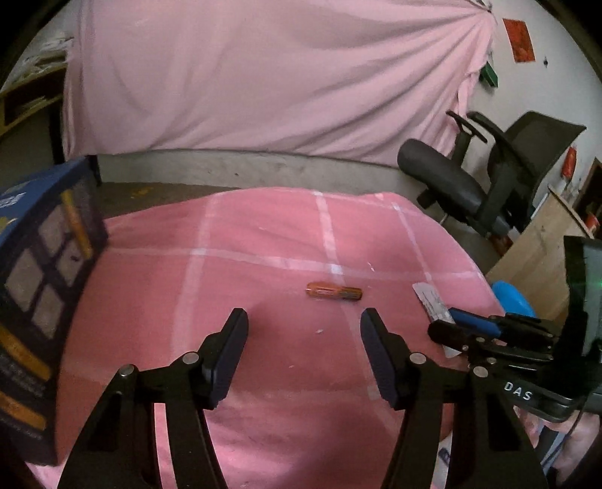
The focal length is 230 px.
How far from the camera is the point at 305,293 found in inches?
6.08

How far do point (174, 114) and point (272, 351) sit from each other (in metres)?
0.999

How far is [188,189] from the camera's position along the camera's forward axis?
1.010 metres

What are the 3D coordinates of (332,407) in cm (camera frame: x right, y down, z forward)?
(1.6, 7.9, 9.9)

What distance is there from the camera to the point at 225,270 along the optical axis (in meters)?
0.147

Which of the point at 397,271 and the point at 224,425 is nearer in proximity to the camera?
the point at 224,425

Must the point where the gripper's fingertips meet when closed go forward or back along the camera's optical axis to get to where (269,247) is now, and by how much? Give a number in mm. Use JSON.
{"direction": "forward", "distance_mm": 46}

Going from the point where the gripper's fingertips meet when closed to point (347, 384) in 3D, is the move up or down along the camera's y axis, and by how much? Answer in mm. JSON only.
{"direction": "down", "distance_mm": 38}

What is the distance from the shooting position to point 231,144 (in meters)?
0.881

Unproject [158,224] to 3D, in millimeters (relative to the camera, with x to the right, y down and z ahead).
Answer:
(-123, -25, 169)

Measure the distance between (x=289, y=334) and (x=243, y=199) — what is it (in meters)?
0.140

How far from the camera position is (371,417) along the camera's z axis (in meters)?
0.098

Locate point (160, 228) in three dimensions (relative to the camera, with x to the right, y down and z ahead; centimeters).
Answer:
(-11.8, -2.1, 16.6)

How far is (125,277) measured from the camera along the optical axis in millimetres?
122

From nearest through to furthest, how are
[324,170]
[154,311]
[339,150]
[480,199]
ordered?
[154,311]
[480,199]
[339,150]
[324,170]

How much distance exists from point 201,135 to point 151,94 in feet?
1.002

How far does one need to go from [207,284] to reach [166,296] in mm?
28

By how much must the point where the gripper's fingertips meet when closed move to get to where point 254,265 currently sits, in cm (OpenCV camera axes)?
(-3.3, -2.7, 2.9)

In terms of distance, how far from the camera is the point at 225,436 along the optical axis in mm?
77

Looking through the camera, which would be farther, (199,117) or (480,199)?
(199,117)

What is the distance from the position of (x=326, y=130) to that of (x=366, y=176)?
362mm

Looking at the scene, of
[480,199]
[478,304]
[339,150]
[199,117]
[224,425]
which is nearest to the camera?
[224,425]

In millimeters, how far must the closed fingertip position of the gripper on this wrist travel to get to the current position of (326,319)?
21

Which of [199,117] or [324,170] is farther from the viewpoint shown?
[324,170]

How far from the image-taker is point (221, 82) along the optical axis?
0.670 metres

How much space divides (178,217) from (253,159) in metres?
0.917

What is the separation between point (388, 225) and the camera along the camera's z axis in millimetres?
242
